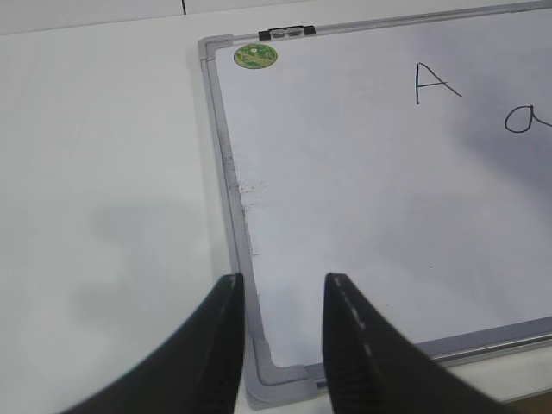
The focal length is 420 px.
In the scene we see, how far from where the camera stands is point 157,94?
50.3 cm

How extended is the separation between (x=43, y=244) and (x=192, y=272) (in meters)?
0.136

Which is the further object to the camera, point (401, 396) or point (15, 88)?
point (15, 88)

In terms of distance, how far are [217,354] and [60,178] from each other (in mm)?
399

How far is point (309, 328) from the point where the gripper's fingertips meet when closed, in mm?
208

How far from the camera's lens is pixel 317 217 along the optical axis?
38.0 centimetres

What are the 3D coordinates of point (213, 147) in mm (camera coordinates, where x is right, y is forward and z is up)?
(-66, 446, 47)

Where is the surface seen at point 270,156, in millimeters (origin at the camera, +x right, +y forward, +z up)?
(-6, 429, 37)

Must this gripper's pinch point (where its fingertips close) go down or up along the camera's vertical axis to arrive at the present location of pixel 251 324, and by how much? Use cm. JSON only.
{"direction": "down", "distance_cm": 6.3}

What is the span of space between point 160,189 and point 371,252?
206 millimetres

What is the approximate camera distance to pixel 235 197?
39.7cm

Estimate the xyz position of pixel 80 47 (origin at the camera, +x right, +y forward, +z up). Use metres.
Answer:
(-0.259, 0.568, 0.193)

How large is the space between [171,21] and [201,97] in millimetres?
181

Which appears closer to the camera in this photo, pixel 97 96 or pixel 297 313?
pixel 297 313

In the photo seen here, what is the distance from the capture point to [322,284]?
13.36 inches

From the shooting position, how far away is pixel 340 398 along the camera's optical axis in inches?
3.78

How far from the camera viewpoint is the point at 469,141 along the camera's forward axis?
0.438 metres

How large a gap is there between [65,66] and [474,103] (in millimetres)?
493

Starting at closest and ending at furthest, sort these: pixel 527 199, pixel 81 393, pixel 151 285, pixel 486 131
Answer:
pixel 81 393
pixel 151 285
pixel 527 199
pixel 486 131

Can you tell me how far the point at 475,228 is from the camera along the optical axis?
1.219 ft

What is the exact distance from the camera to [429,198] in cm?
39.2

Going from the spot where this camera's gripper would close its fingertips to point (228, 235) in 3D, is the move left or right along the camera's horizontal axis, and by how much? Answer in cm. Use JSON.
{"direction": "left", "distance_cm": 4.5}

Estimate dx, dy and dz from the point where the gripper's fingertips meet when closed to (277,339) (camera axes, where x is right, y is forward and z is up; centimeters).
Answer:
(-0.2, 19.2, -7.2)

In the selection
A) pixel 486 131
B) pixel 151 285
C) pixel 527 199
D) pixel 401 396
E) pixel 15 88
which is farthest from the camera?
pixel 15 88

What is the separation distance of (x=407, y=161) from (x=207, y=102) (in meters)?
0.231

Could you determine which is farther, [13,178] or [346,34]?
[346,34]

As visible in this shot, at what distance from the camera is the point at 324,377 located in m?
0.292
